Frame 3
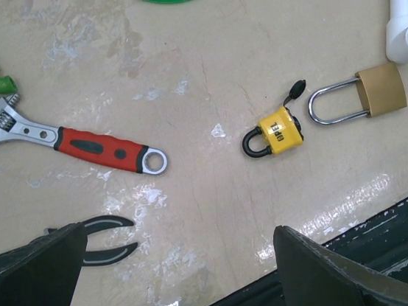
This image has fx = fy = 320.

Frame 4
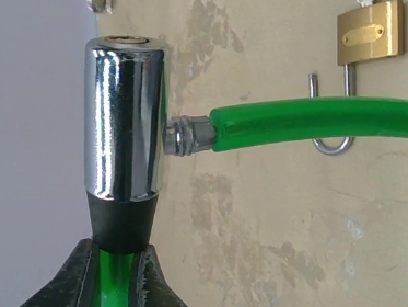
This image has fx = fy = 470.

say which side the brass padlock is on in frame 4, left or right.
right

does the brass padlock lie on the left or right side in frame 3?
right

